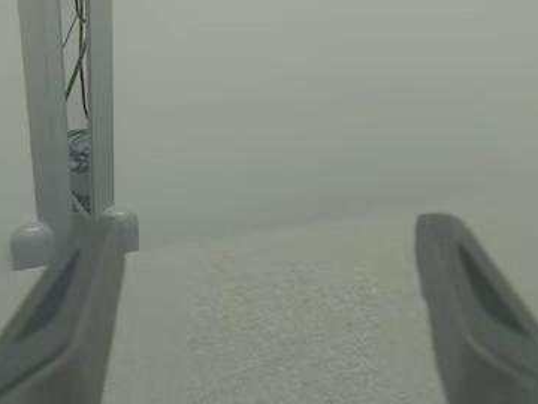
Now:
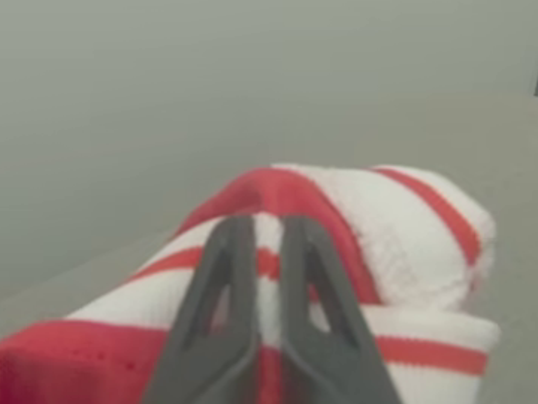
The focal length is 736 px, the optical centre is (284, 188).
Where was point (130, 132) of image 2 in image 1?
[343, 145]
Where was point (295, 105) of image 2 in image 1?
[504, 156]
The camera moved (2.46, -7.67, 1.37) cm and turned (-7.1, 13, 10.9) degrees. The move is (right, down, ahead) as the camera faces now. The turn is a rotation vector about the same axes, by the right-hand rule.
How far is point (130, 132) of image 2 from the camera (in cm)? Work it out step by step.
In image 1: (343, 145)
Lens distortion: small
Without the rotation = (343, 145) rotated by (7.1, -13, -10.9) degrees = (157, 57)
Parallax in y = 57 - 132 = -75 px
Pixels from centre = 57 - 188 = -131 px
Depth = (focal length · move down - pixels from centre · move ahead) / parallax = (736 · (-7.67) - (-131) · 1.37) / (-75) = (-5645.12 - (-179.47)) / (-75) = -5465.65 / (-75) = 72.9 cm
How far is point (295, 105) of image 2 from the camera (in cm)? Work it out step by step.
In image 1: (504, 156)
Lens distortion: small
Without the rotation = (504, 156) rotated by (7.1, -13, -10.9) degrees = (315, 42)
Parallax in y = 42 - 105 = -63 px
Pixels from centre = 42 - 188 = -146 px
Depth = (focal length · move down - pixels from centre · move ahead) / parallax = (736 · (-7.67) - (-146) · 1.37) / (-63) = (-5645.12 - (-200.02)) / (-63) = -5445.1 / (-63) = 86.4 cm
